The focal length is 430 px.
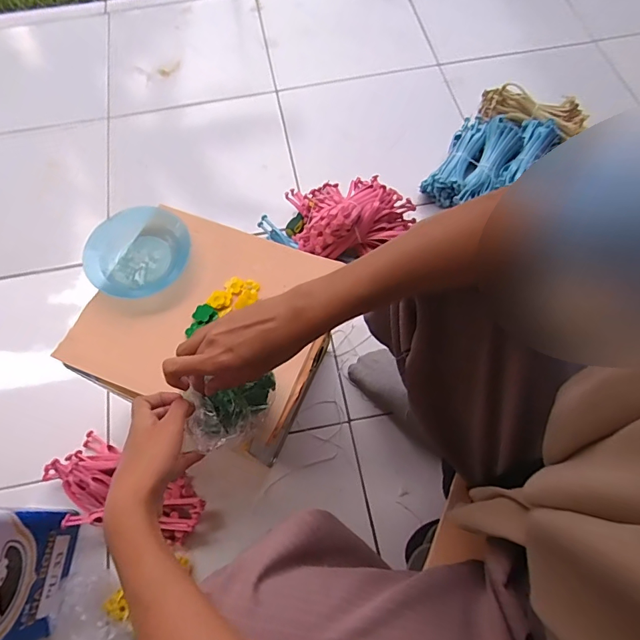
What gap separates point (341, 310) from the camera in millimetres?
352

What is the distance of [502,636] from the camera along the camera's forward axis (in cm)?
34.6

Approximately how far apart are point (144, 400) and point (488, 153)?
753 millimetres

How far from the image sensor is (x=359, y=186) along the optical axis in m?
0.82

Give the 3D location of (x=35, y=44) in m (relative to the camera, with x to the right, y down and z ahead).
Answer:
(-0.731, -0.705, 1.104)

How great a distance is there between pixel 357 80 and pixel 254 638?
3.552 ft

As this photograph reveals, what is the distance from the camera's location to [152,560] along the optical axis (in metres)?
0.25

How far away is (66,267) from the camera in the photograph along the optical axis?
0.82 meters

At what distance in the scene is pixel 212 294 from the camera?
0.51 metres

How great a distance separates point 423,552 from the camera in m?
0.53

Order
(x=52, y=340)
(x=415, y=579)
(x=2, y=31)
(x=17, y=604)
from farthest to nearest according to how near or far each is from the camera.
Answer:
(x=2, y=31)
(x=52, y=340)
(x=17, y=604)
(x=415, y=579)

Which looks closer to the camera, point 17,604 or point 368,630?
point 368,630

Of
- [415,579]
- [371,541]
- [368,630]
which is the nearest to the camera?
[368,630]

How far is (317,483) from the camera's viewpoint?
66.0 centimetres

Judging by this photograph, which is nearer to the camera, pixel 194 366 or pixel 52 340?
pixel 194 366

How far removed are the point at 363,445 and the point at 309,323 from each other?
15.52 inches

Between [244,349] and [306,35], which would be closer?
[244,349]

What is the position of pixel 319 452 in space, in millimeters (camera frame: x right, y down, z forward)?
(-1, 213, 674)

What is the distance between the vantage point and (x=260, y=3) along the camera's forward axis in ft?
3.68

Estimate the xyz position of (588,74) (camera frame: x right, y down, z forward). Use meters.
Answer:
(0.633, -0.579, 1.046)

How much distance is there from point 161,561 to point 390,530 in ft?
1.49

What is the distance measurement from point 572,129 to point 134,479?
984 mm

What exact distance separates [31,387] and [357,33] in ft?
3.96
